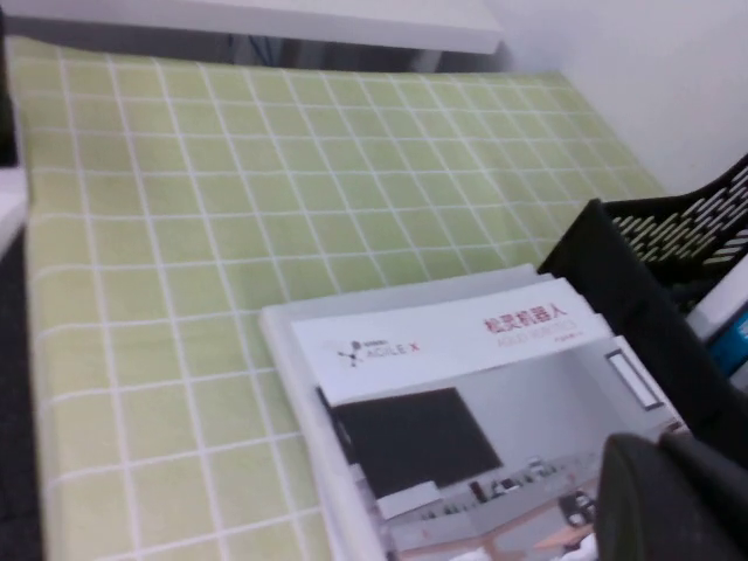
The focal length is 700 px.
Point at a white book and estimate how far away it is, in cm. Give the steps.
Location: (722, 303)
Opposite edges: (714, 287), (738, 311)
Apparent size = sqrt((738 - 714)^2 + (311 - 287)^2) = 34 px
True size ≈ 2.0 cm
Distance = focal length * true size / apparent size = 700 * 2.0 / 34 = 41.2 cm
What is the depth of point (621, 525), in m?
0.098
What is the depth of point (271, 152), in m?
0.565
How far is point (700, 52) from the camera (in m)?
0.694
